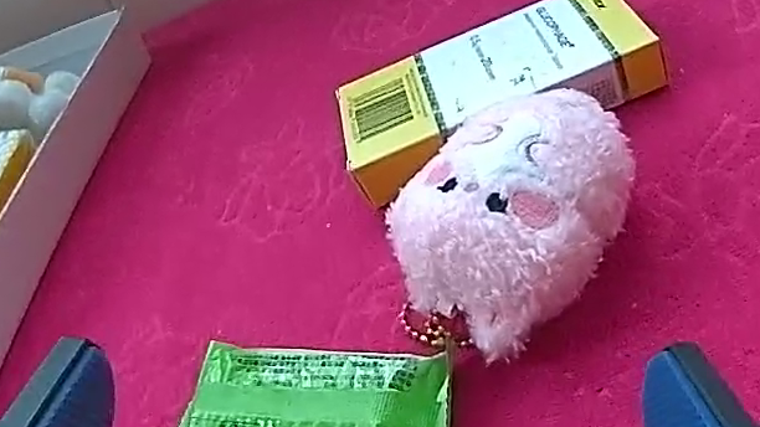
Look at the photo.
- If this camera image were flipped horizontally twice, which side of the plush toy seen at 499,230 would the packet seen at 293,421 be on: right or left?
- Left
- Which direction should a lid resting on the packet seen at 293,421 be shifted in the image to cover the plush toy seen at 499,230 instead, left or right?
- Right
